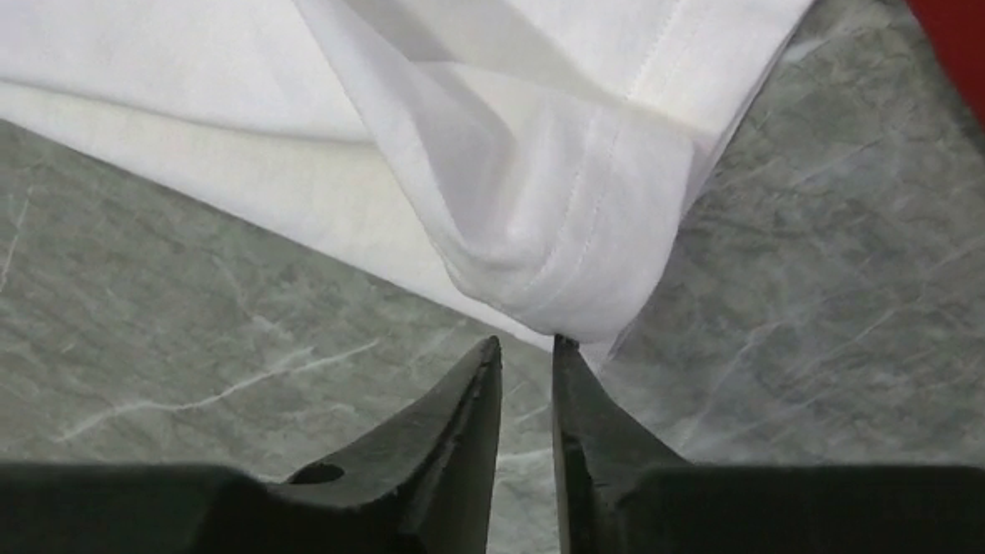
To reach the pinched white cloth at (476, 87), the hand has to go left.
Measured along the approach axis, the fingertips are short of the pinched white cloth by 4 cm.
